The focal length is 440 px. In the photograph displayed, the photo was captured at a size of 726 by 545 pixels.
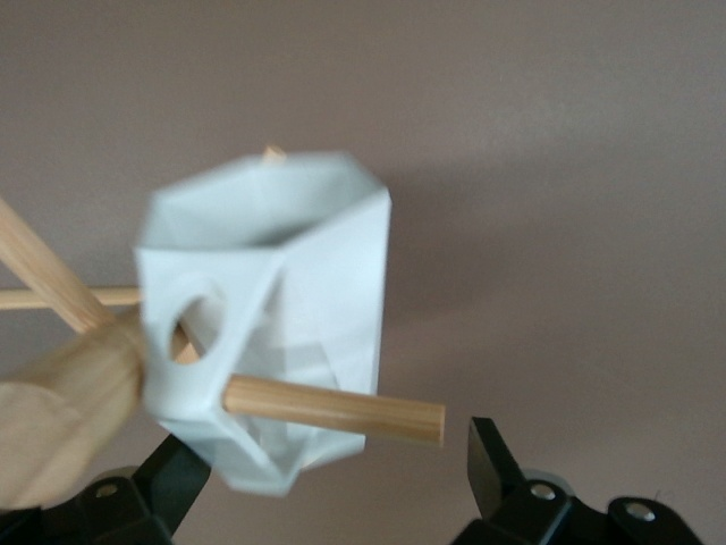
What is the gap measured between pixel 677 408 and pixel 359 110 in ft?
1.433

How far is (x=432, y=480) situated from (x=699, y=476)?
0.976 feet

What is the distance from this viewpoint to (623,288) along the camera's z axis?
422 mm

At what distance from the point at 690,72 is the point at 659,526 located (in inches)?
17.97

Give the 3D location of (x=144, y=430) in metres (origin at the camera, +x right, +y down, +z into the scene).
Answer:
(-0.190, 0.131, 0.373)

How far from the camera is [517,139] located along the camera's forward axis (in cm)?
38.5

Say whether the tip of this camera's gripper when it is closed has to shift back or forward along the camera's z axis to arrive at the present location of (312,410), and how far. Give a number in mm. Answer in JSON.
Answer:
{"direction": "back", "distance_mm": 57}

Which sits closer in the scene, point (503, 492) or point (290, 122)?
point (503, 492)

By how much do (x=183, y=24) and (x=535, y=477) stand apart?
1.668 ft

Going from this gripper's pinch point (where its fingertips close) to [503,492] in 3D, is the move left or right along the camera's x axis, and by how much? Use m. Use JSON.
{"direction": "right", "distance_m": 0.046}

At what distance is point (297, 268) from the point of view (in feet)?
0.403

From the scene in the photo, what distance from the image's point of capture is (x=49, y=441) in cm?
8.3

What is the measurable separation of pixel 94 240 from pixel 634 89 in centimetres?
48.2

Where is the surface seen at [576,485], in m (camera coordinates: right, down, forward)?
(0.215, 0.213, 0.447)

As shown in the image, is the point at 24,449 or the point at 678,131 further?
the point at 678,131

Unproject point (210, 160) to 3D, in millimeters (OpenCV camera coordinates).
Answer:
(-125, -93, 350)

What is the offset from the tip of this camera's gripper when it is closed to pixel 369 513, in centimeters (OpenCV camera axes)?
(1.3, 16.2, 25.2)

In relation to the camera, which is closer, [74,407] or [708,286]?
[74,407]

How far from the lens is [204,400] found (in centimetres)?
10.7

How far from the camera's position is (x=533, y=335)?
415mm

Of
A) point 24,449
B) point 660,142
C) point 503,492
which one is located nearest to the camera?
point 24,449

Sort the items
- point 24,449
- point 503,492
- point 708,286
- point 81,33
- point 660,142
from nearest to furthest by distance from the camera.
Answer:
1. point 24,449
2. point 503,492
3. point 81,33
4. point 660,142
5. point 708,286

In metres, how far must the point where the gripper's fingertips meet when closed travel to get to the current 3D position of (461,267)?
0.259

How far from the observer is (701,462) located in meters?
0.466

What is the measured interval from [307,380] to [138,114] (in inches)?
11.90

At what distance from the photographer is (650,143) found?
15.92 inches

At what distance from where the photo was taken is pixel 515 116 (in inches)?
15.03
